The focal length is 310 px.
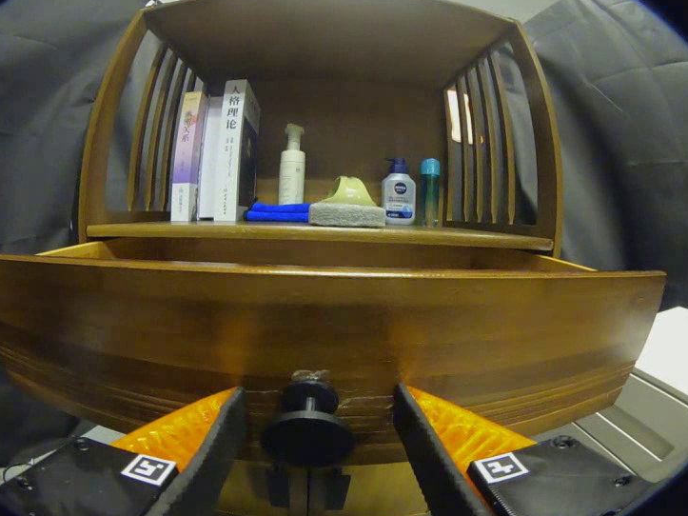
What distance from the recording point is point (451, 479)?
63 millimetres

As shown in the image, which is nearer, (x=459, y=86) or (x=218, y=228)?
(x=218, y=228)

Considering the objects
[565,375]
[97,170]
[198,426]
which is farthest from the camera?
[97,170]

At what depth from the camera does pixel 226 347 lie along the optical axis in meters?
0.129

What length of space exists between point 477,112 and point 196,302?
0.557 meters

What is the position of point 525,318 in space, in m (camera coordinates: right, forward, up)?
(0.095, 0.139, -0.035)

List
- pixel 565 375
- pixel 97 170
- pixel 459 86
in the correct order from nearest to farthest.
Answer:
pixel 565 375
pixel 97 170
pixel 459 86

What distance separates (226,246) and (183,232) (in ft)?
0.210

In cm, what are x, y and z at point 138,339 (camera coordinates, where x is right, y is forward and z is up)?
(-10.1, 12.5, -4.5)

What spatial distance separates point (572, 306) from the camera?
14.1cm

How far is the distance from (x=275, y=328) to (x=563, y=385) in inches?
7.47

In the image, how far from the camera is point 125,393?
0.129 meters

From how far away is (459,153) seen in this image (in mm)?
580

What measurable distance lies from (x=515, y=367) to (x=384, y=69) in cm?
63.8

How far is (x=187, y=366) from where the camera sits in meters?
0.129

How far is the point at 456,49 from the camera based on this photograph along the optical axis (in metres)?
0.405

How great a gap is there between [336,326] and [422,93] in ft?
2.258

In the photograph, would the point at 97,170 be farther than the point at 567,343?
Yes

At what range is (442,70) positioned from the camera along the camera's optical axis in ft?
1.639

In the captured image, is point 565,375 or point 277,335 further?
point 565,375

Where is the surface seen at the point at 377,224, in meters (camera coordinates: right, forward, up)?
(0.032, 0.297, 0.037)

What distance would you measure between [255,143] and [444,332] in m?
0.547

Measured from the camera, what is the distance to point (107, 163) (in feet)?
0.917
